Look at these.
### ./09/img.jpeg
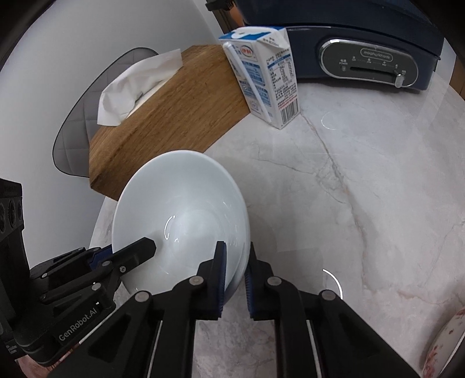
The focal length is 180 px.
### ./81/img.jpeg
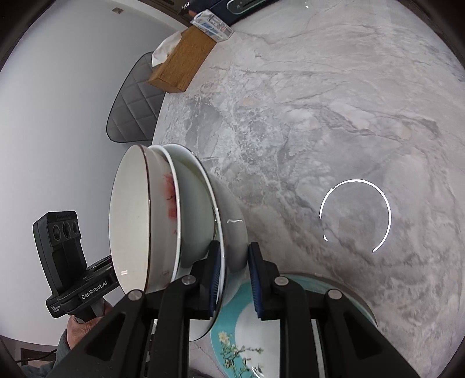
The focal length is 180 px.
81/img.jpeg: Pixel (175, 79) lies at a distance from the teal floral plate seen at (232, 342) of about 570 millimetres.
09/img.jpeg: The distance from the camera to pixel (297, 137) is 182 millimetres.
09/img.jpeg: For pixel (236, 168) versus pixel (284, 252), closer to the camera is pixel (284, 252).
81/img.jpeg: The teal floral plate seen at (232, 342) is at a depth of 188 millimetres.
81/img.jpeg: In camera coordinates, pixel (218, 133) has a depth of 294 millimetres.
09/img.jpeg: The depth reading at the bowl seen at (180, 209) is 160 millimetres.
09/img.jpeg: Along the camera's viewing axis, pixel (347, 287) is 118 millimetres out.
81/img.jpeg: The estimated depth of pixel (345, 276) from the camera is 147 millimetres.
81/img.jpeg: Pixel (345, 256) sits 152 millimetres from the camera.
